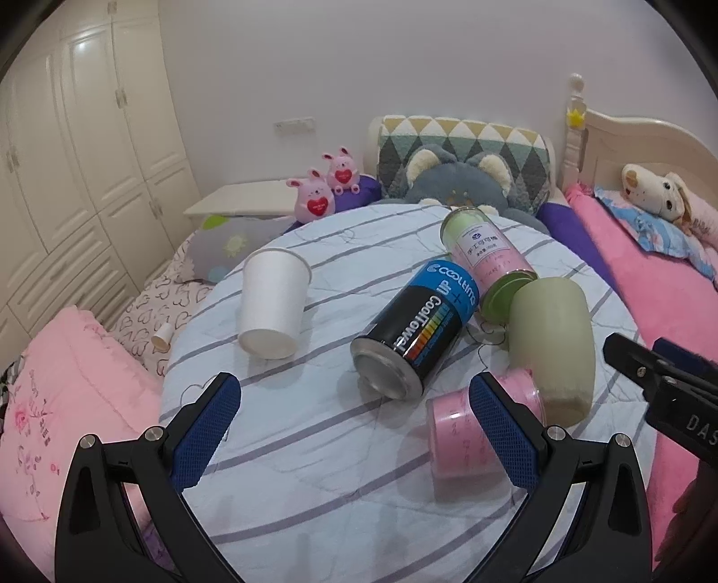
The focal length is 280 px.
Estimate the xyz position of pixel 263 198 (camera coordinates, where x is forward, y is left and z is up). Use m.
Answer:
(1.220, 0.428, 0.458)

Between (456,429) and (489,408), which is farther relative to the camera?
(456,429)

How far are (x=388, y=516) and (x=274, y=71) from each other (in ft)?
5.057

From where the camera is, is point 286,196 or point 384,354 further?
point 286,196

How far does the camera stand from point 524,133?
0.761 metres

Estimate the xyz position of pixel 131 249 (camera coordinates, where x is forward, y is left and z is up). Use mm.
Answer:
(1282, 1366, 281)

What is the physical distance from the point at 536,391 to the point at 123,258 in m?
1.887

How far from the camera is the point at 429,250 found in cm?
34.6

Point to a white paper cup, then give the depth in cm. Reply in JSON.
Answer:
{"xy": [274, 307], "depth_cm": 22.1}

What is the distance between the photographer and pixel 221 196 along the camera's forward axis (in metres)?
1.389

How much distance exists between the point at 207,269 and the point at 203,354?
3.027ft

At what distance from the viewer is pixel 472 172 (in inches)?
29.81

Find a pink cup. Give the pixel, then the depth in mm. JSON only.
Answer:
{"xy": [462, 442], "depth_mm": 130}

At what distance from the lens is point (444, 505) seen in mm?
134

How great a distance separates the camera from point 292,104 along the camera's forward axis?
108.9cm

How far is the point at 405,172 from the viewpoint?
34.37 inches

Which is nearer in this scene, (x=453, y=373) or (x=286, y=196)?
(x=453, y=373)

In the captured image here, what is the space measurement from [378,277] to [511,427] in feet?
0.822

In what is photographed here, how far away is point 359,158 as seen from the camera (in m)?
1.170
